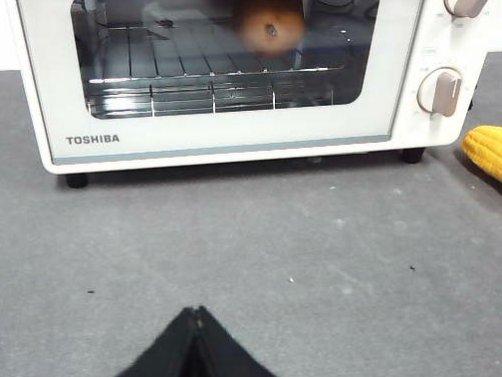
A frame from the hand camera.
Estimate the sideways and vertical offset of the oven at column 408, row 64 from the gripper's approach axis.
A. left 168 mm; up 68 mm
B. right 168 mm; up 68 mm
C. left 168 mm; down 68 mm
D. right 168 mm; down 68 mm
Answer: B.
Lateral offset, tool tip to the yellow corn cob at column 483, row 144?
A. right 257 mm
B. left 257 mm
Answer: A.
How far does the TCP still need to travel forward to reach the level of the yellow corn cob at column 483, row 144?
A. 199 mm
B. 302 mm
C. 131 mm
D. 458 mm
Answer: B.
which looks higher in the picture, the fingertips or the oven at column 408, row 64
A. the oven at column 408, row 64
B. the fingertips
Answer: A.
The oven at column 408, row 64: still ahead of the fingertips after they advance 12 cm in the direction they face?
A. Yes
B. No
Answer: A.
